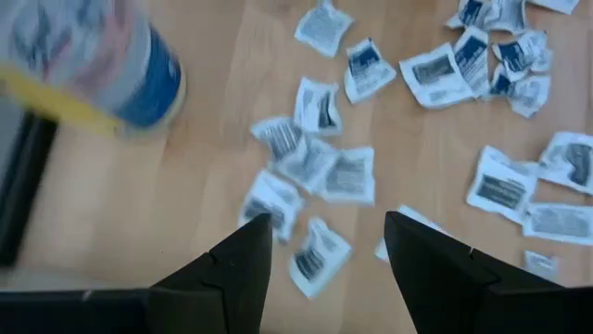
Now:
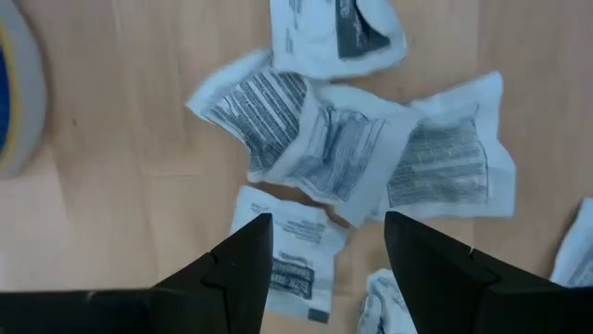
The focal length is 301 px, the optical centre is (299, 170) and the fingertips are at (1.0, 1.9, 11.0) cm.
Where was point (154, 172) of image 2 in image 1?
[220, 155]
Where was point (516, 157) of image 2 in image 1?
[377, 180]
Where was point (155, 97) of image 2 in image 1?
[234, 123]
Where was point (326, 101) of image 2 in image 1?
[309, 140]
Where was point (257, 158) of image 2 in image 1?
[274, 156]
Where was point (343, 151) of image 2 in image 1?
[311, 162]
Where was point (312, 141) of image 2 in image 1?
[300, 156]
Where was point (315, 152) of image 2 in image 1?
[300, 160]
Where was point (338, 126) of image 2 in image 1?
[311, 151]
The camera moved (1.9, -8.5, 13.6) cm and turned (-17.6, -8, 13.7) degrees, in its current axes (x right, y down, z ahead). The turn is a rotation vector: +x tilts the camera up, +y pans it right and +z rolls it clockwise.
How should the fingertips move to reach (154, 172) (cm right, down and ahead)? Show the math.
Same point in image 1: (220, 155)
Lens distortion: small
Corrected for the turn = (220, 155) rotated by (17.6, 8, -13.7) degrees = (248, 76)
Shift in y = 76 − 172 = -96 px
Pixels from centre = 76 − 170 = -94 px
Depth = (focal length × move down − pixels from centre × move ahead) / shift = (301 × (-8.5) − (-94) × 13.6) / (-96) = (-2558.5 − (-1278.4)) / (-96) = -1280.1 / (-96) = 13.3 cm
Right of the camera = (x − centre x) × depth / focal length = (154 − 299) × 13.3 / 301 = -6.4 cm
Down from the camera = (y − centre y) × depth / focal length = (172 − 170) × 13.3 / 301 = 0.1 cm
From the fingertips = (right, down, depth) − fingertips = (-6.4, 0.1, 13.3) − (1.0, 1.9, 11.0) = (-7.4, -1.8, 2.3) cm
Between the fingers? no
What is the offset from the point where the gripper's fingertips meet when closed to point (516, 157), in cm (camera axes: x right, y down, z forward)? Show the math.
Same point in image 1: (377, 180)
Lens distortion: small
Corrected for the turn = (377, 180) rotated by (17.6, 8, -13.7) degrees = (417, 58)
Shift in x = 417 − 516 = -99 px
Pixels from centre = 417 − 299 = 118 px
Depth = (focal length × move right − pixels from centre × move ahead) / shift = (301 × 1.9 − 118 × 13.6) / (-99) = (571.9 − 1604.8) / (-99) = -1032.9 / (-99) = 10.4 cm
Right of the camera = (x − centre x) × depth / focal length = (516 − 299) × 10.4 / 301 = 7.5 cm
Down from the camera = (y − centre y) × depth / focal length = (157 − 170) × 10.4 / 301 = -0.4 cm
From the fingertips = (right, down, depth) − fingertips = (7.5, -0.4, 10.4) − (1.0, 1.9, 11.0) = (6.5, -2.3, -0.6) cm
Between the fingers? no
